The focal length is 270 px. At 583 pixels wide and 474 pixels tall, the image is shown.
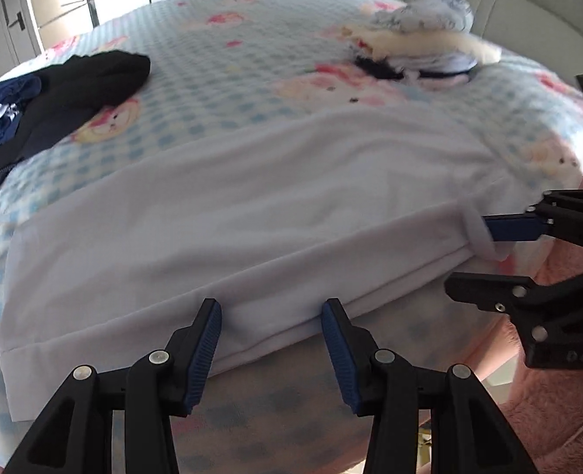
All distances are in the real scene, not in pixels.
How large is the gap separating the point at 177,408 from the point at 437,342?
15.0cm

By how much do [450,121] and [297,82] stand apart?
19.2 centimetres

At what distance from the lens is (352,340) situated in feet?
0.289

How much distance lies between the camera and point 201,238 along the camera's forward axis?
0.461 feet

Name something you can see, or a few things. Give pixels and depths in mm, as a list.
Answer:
- white garment [231,208]: 157 mm
- checked blanket [257,47]: 404 mm

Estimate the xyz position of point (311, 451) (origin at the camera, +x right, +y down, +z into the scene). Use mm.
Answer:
(14, 117, 113)

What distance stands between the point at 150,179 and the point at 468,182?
22.9cm

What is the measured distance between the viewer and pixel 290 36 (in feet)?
1.511

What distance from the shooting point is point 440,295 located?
0.154 m

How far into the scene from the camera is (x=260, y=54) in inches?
14.79

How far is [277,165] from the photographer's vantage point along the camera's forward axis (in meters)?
0.179

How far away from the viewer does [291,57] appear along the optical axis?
37.1cm

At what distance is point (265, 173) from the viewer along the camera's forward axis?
175 mm

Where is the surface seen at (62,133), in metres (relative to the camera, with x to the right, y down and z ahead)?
(-0.297, -0.139, 0.239)

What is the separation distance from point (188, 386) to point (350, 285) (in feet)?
0.305

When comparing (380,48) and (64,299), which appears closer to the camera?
(64,299)

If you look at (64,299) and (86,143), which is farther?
(86,143)

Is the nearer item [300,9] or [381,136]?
[381,136]
